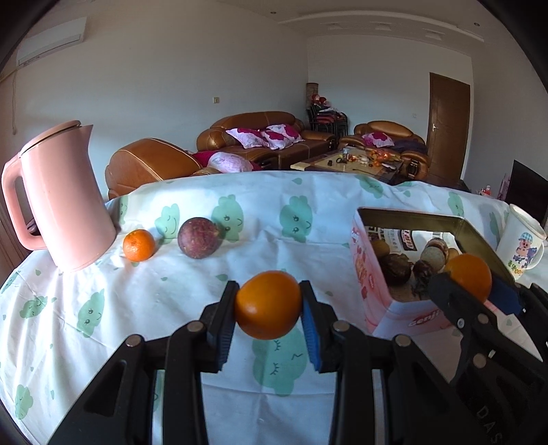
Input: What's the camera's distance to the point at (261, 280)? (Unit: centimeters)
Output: approximately 10.2cm
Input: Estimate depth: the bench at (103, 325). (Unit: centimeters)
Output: approximately 15.0cm
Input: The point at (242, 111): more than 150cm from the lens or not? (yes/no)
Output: yes
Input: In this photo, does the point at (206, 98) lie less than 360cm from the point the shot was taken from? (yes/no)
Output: yes
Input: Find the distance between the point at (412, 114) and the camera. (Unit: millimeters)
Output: approximately 2765mm
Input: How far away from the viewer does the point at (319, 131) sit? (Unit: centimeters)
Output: approximately 353.5cm
